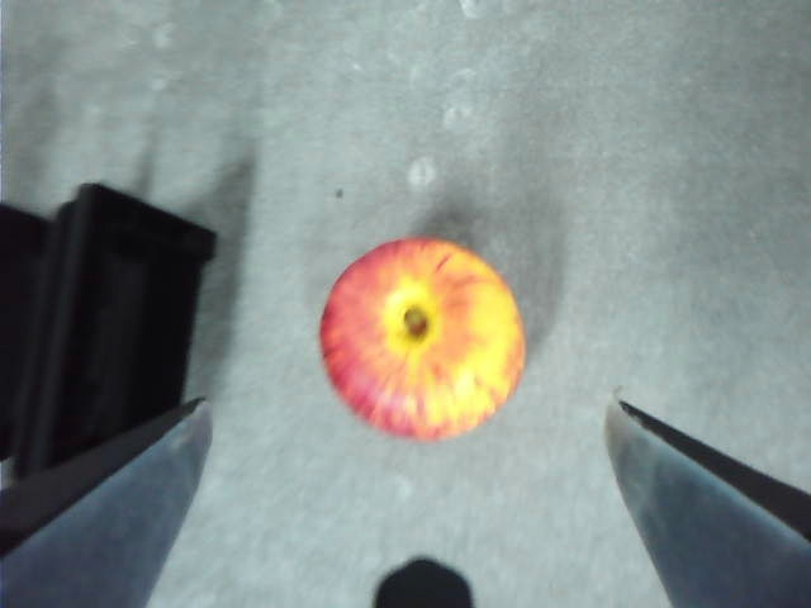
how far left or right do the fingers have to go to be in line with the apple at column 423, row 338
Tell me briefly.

Close to 0.003 m right.

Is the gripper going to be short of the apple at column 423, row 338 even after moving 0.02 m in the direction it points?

yes

